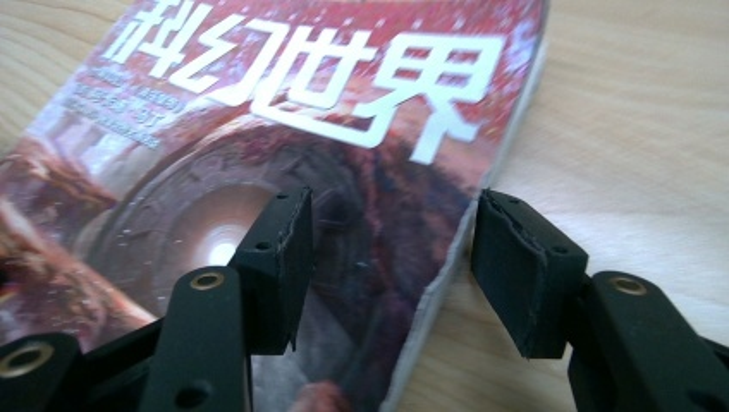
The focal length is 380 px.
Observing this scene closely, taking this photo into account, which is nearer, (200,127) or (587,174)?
(587,174)

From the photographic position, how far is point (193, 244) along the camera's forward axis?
0.120 meters

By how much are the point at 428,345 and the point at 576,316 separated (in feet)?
0.155

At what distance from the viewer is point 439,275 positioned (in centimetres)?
8.8

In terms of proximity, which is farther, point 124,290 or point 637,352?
point 124,290

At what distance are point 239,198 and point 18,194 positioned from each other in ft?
0.319

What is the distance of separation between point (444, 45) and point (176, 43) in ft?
0.379

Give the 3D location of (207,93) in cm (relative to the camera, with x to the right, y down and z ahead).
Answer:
(-6.1, -4.4, 14.6)

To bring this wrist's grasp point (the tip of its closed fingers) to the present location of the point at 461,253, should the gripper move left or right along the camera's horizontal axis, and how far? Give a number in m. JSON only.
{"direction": "right", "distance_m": 0.020}

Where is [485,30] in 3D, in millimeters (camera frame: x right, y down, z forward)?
(41, -59, 125)

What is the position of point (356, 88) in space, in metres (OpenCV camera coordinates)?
(-0.002, -0.041, 0.129)

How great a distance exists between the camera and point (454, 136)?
4.48 inches

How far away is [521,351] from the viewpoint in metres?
0.073

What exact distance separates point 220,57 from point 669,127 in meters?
0.160

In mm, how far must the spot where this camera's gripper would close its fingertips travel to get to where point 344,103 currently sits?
47

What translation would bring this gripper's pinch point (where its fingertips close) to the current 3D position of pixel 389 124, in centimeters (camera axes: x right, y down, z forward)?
(-0.1, -3.2, 0.7)

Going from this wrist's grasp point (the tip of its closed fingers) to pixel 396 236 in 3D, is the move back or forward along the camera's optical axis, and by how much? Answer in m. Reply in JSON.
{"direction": "back", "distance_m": 0.019}

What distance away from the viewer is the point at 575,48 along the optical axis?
12.7 cm

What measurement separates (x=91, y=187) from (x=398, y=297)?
0.408 feet

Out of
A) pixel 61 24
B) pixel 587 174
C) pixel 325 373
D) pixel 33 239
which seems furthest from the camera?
pixel 61 24

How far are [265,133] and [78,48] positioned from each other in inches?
5.00

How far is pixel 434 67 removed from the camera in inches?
4.91

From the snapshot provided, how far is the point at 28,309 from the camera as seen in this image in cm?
12.6

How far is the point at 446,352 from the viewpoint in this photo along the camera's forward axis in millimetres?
103

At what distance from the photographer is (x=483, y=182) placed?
0.339 ft

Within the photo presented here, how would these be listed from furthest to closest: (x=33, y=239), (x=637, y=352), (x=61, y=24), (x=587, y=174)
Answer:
(x=61, y=24)
(x=33, y=239)
(x=587, y=174)
(x=637, y=352)
